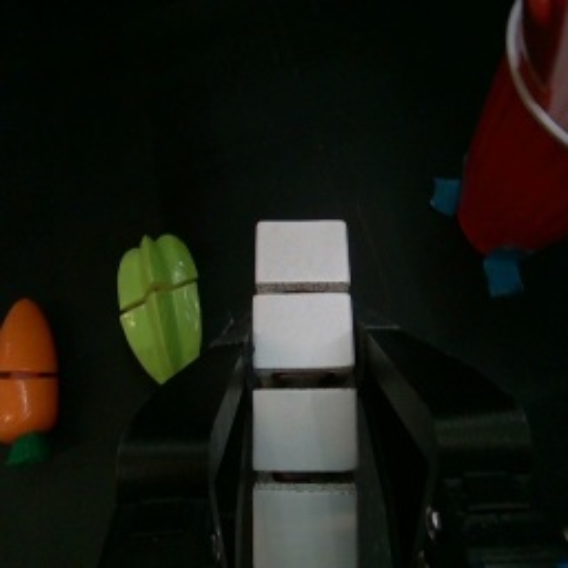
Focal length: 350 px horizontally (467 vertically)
Operator: Which one is farther, camera-wise: the sushi roll at [300, 278] or the spot at pixel [478, 163]?
Robot: spot at pixel [478, 163]
Operator: Which one is farther, camera-wise: the spot at pixel [280, 285] or the yellow-green starfruit at [158, 309]?
Robot: yellow-green starfruit at [158, 309]
Operator: Which one is farther, camera-wise: the spot at pixel [531, 544] or the spot at pixel [85, 429]?
Robot: spot at pixel [85, 429]
Operator: Which one is farther, camera-wise: the spot at pixel [307, 165] or the spot at pixel [151, 444]?
Robot: spot at pixel [307, 165]
